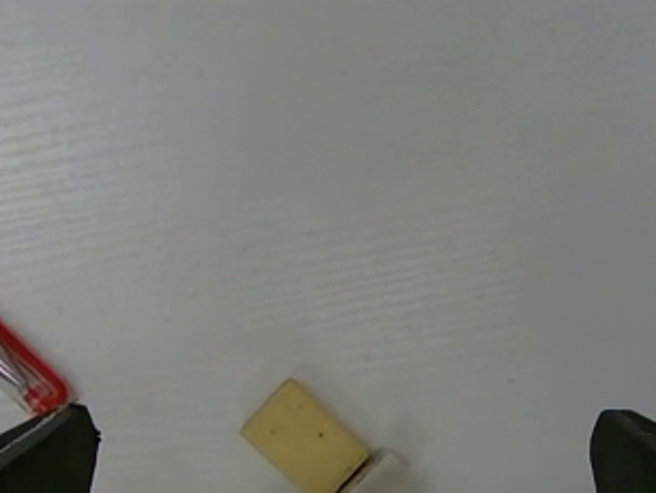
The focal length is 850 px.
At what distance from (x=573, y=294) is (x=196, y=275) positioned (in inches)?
4.59

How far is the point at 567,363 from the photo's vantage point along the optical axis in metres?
0.26

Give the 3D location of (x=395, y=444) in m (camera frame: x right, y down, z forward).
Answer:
(0.020, 0.060, 0.252)

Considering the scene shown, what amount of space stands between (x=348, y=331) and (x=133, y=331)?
0.06 m

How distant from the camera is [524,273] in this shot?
262 mm

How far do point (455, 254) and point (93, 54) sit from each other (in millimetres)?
125

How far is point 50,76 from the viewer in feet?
0.84

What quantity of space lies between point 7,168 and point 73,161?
19 mm

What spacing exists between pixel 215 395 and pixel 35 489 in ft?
0.42

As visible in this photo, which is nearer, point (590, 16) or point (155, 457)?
point (155, 457)

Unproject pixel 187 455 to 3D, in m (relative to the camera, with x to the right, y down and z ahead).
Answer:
(-0.041, 0.062, 0.246)

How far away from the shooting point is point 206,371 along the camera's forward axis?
0.819 feet

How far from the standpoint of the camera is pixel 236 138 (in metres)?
0.26

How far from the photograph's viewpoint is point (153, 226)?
0.832ft

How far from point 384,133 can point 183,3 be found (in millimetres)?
73

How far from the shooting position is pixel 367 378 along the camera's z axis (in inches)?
9.99

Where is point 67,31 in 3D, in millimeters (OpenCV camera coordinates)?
(-78, -64, 259)

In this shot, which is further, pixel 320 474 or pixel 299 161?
pixel 299 161

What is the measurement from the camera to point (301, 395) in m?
0.24

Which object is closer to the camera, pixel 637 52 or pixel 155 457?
pixel 155 457

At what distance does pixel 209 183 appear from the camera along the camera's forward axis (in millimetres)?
257
